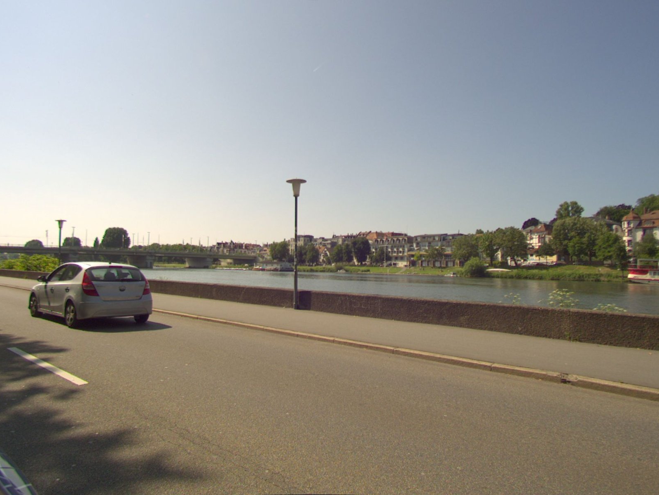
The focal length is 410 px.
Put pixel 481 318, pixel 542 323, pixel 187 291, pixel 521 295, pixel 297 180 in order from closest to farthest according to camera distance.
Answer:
pixel 542 323 → pixel 481 318 → pixel 521 295 → pixel 297 180 → pixel 187 291

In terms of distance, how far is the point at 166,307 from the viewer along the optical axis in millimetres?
8823

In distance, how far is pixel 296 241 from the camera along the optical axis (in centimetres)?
1276

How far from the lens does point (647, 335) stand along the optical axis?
743 centimetres

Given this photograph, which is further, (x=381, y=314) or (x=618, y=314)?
(x=381, y=314)

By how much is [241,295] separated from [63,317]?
6051 mm

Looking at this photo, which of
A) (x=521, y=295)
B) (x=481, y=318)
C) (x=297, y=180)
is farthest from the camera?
(x=297, y=180)

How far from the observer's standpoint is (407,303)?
10388 mm

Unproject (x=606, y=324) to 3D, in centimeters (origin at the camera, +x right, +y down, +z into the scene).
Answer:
(514, 140, 782)

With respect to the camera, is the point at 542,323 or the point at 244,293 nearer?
the point at 542,323

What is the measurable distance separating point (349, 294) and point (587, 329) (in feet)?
19.0

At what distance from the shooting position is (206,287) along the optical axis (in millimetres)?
15768

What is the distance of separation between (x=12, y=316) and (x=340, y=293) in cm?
900

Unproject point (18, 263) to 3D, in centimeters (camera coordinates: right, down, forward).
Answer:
(-2952, 145, 3796)

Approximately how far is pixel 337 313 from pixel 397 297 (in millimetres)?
1877

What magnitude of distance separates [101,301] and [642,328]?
1006cm

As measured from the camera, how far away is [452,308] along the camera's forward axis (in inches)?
381

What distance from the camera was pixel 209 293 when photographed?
51.3ft

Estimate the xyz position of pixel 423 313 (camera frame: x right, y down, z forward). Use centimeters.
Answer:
(228, 156, 1010)

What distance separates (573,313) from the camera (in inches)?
321

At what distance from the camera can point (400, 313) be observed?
10493 mm

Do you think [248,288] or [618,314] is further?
[248,288]

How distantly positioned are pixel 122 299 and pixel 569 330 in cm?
885
